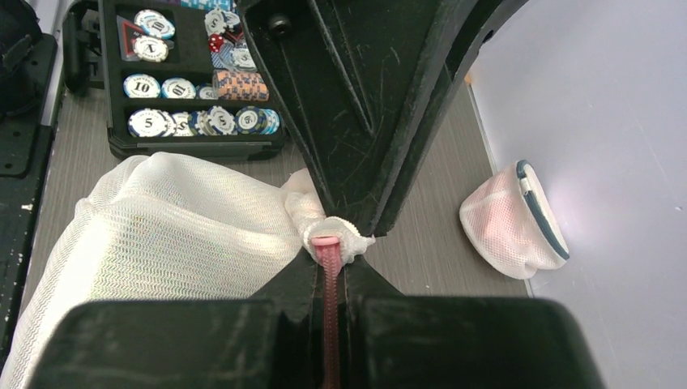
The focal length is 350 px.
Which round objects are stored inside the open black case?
Poker chips.
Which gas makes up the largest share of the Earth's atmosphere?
Nitrogen.
Is the camera closer to the point at (398, 250) than to the pink zipper tape @ (326, 257)?
nope
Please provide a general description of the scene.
A black gripper is holding a white mesh item with a pink strip over a grey surface. An open black case containing poker chips lies in the background, and a small pale pink and white pouch with a dark rim rests to the right, near a plain pale grey panel.
Find the depth of the point at (58, 198). Roughly is fine. Say it as you would aloud.
thirty-nine centimetres
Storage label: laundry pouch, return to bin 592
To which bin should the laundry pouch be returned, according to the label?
The laundry pouch should be returned to bin 592.
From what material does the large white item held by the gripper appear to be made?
It appears to be made of a woven mesh fabric.
